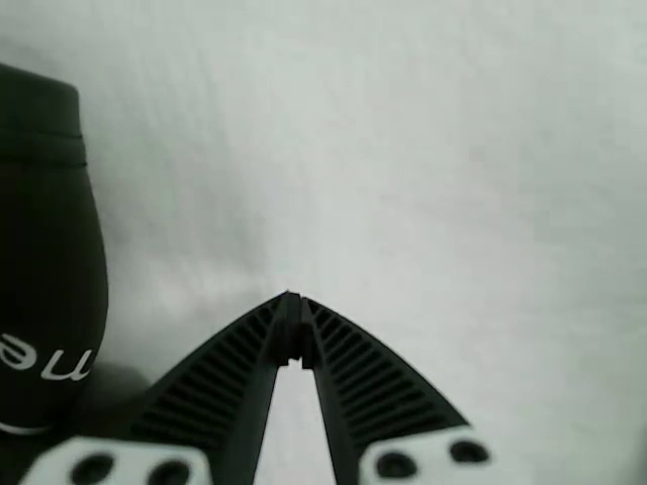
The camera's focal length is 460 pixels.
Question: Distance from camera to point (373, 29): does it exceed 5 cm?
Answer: Yes

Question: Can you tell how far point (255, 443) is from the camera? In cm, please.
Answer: Roughly 9.9 cm from the viewpoint.

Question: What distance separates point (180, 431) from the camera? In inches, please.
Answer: Roughly 3.2 in from the viewpoint.

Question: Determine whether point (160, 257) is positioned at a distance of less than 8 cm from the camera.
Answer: No

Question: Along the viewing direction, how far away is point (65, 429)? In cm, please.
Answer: 15.7 cm or so.

